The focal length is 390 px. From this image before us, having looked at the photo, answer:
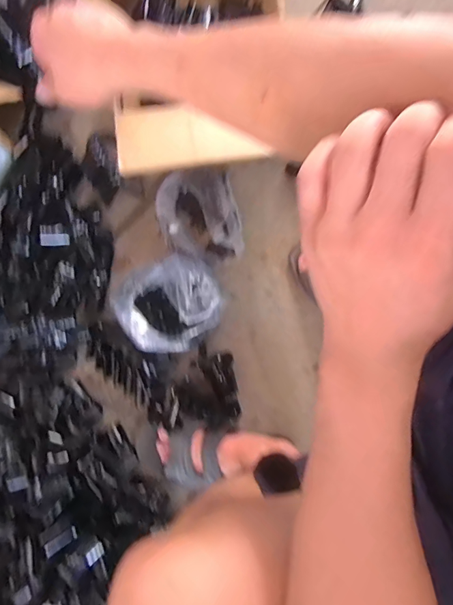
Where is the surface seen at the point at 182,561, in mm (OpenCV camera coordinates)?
(-29, 173, 266)

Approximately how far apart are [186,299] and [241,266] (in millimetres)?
128

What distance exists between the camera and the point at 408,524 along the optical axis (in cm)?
23.4

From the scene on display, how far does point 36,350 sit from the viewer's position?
2.393 feet

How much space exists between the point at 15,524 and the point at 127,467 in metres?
0.196

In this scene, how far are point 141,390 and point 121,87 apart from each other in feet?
1.737

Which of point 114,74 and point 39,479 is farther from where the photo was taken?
point 39,479

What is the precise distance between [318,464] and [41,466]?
59.6cm

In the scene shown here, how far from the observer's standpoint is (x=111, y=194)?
79.1 centimetres

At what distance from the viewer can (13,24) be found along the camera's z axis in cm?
73.6

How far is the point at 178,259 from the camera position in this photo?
715mm

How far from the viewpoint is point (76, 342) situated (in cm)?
73.3

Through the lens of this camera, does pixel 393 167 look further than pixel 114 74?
No

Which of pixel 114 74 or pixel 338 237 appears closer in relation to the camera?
pixel 338 237

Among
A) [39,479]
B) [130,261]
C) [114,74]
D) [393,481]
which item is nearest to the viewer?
[393,481]

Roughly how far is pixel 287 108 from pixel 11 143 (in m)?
0.723

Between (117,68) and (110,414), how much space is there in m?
0.584

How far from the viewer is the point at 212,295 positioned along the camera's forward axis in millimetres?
702

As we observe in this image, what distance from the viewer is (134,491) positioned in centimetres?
68.5

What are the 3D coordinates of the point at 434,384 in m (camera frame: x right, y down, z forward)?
(0.230, 0.091, 0.434)

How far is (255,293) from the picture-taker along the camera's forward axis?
29.86 inches

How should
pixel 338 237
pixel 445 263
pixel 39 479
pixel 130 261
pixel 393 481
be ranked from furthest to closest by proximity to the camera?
pixel 130 261 > pixel 39 479 > pixel 393 481 > pixel 338 237 > pixel 445 263

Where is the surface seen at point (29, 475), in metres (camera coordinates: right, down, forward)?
(-0.336, 0.294, 0.673)
